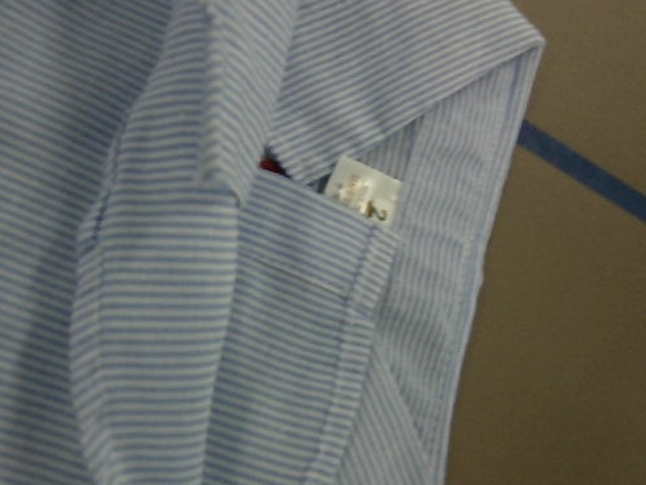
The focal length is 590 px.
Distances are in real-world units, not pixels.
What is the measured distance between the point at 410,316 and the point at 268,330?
4.8 centimetres

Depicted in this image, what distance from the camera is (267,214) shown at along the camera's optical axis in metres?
0.175

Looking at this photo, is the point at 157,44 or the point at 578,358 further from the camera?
the point at 578,358

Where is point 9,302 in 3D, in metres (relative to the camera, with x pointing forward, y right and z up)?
(0.146, -0.079, -0.015)

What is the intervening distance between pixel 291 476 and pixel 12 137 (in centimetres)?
11.5

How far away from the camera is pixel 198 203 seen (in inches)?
5.42

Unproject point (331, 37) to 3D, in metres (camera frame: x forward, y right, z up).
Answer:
(0.179, 0.002, 0.061)

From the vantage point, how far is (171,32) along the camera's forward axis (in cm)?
14.8

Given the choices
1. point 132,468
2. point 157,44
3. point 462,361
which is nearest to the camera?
point 132,468

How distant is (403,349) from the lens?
187 millimetres

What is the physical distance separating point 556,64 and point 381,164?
8.7 centimetres

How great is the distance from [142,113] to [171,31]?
0.86 inches

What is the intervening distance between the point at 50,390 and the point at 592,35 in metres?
0.225

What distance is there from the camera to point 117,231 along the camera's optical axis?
0.466 feet

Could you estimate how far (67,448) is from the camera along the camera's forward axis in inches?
5.61

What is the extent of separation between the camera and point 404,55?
0.186m

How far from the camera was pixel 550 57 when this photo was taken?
22.4 cm

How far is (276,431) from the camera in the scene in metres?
0.157

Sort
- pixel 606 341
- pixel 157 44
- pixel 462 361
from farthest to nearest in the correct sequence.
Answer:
1. pixel 606 341
2. pixel 462 361
3. pixel 157 44

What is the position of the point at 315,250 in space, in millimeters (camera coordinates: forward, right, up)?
(178, -2, -3)

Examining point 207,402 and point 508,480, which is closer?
point 207,402

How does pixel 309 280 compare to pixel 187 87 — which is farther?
pixel 309 280
